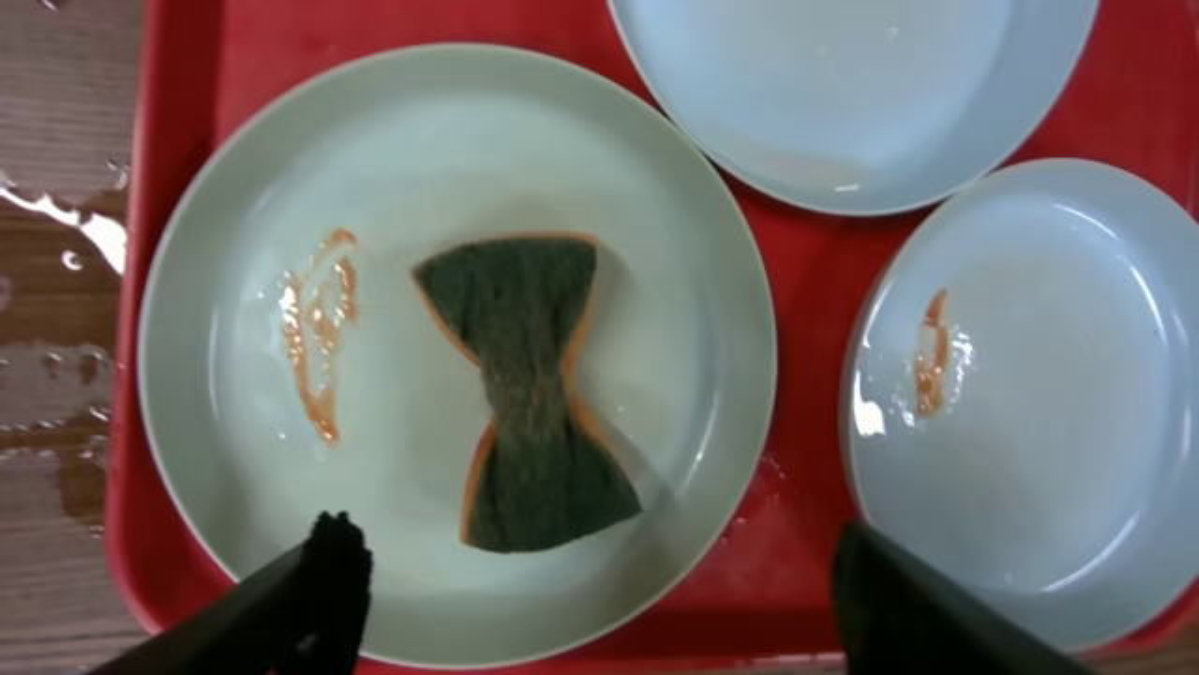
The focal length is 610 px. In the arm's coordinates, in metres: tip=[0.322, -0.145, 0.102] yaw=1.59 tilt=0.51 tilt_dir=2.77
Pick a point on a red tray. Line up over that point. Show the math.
Red tray: pixel (231, 53)
Where the gripper would land: (541, 464)
Offset right in the picture: about -0.093 m
Offset up in the picture: about 0.121 m
Picture right, in the arm's axes = (cos(yaw), sin(yaw)) = (cos(1.59), sin(1.59)) = (-0.019, 1.000)
Picture up, in the arm's axes = (-sin(yaw), cos(yaw)) = (-1.000, -0.019)
Move = offset right * picture right + offset up * picture up = -0.093 * (-0.019, 1.000) + 0.121 * (-1.000, -0.019) = (-0.119, -0.095) m
New position = tip + move = (0.322, -0.145) + (-0.119, -0.095) = (0.203, -0.240) m
Length of the move = sqrt((-0.119)^2 + (-0.095)^2) = 0.152 m
Lined up before moving (within 0.02 m)? 0.152 >= 0.02, so no
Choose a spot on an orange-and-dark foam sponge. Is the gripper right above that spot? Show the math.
Orange-and-dark foam sponge: pixel (506, 287)
Where the gripper would land: (541, 464)
Offset right in the picture: about -0.010 m
Offset up in the picture: about 0.048 m
Picture right, in the arm's axes = (cos(yaw), sin(yaw)) = (cos(1.59), sin(1.59)) = (-0.019, 1.000)
Picture up, in the arm's axes = (-sin(yaw), cos(yaw)) = (-1.000, -0.019)
Move = offset right * picture right + offset up * picture up = -0.010 * (-0.019, 1.000) + 0.048 * (-1.000, -0.019) = (-0.048, -0.011) m
New position = tip + move = (0.322, -0.145) + (-0.048, -0.011) = (0.274, -0.156) m
Length of the move = sqrt((-0.048)^2 + (-0.011)^2) = 0.049 m
Lined up (within 0.02 m)? 0.049 >= 0.02, so no
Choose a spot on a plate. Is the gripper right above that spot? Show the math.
Plate: pixel (443, 147)
Where the gripper would land: (541, 464)
Offset right in the picture: about -0.029 m
Offset up in the picture: about 0.096 m
Picture right, in the arm's axes = (cos(yaw), sin(yaw)) = (cos(1.59), sin(1.59)) = (-0.019, 1.000)
Picture up, in the arm's axes = (-sin(yaw), cos(yaw)) = (-1.000, -0.019)
Move = offset right * picture right + offset up * picture up = -0.029 * (-0.019, 1.000) + 0.096 * (-1.000, -0.019) = (-0.095, -0.031) m
New position = tip + move = (0.322, -0.145) + (-0.095, -0.031) = (0.227, -0.176) m
Length of the move = sqrt((-0.095)^2 + (-0.031)^2) = 0.100 m
Lined up (within 0.02 m)? 0.100 >= 0.02, so no
